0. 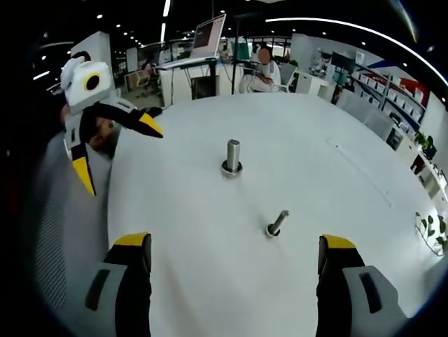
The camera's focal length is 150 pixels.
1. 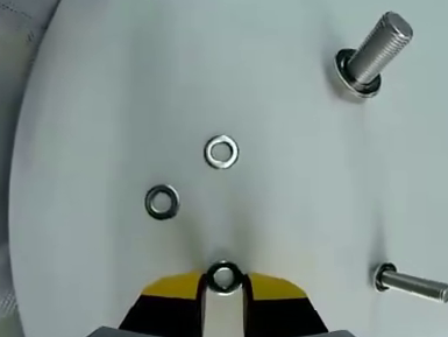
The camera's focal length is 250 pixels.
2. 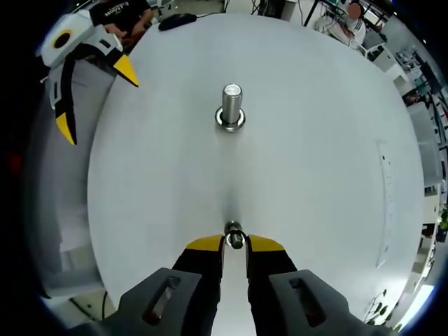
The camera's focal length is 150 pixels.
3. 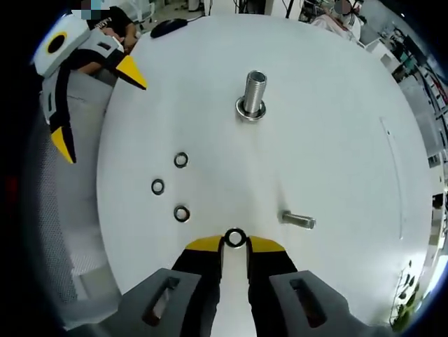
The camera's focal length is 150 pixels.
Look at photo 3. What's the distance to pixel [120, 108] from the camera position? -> 7.3 inches
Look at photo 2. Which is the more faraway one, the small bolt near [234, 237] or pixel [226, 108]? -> pixel [226, 108]
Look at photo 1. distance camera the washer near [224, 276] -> 4.6 inches
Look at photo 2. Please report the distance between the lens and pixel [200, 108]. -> 7.4 inches
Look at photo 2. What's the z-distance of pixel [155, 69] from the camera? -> 7.9 inches
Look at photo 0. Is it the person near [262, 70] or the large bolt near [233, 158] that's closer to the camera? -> the large bolt
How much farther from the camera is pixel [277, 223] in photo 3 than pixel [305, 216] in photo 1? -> 0.9 inches
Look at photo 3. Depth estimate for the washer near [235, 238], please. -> 4.6 inches
